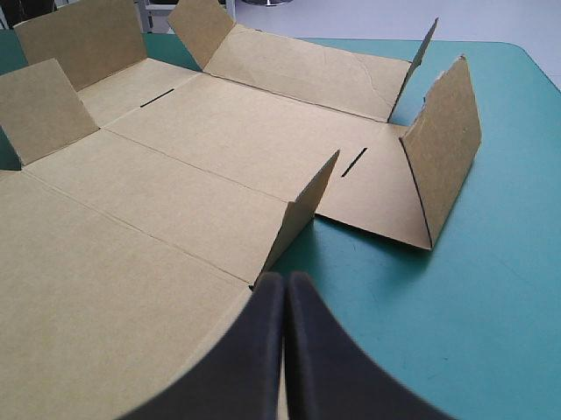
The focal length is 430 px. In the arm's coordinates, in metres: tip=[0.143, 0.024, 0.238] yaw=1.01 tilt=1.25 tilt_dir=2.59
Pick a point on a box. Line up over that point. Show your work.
Box: at (193, 149)
Going straight down, the gripper lands: below the image
Error right in the image ≈ -0.096 m
Error up in the image ≈ 0.308 m
Image right, in the arm's axes = (cos(yaw), sin(yaw)) = (cos(1.01), sin(1.01)) = (0.532, 0.847)
Image up, in the arm's axes = (-sin(yaw), cos(yaw)) = (-0.847, 0.532)
Move = error right × image right + error up × image up = -0.096 × (0.532, 0.847) + 0.308 × (-0.847, 0.532) = (-0.312, 0.083) m
New position = tip + move = (0.143, 0.024) + (-0.312, 0.083) = (-0.169, 0.107) m
Distance to move = √((-0.312)² + 0.083²) = 0.323 m
Lined up before the move (within 0.02 m)? 0.323 ≥ 0.02, so no
